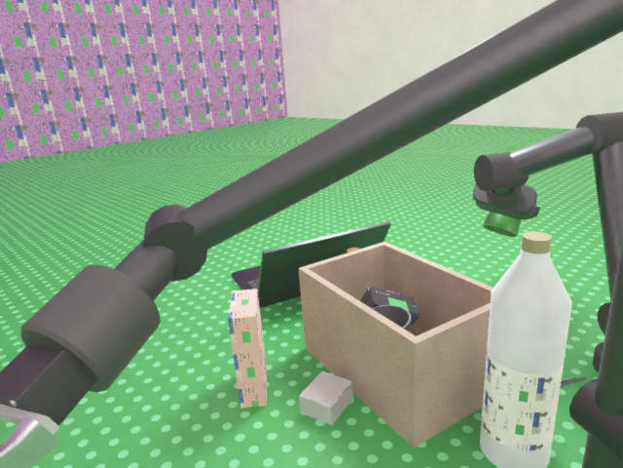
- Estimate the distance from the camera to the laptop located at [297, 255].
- Maybe 963 mm.
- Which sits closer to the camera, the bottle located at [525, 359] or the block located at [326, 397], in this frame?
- The bottle is closer.
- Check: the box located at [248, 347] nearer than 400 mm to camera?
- no
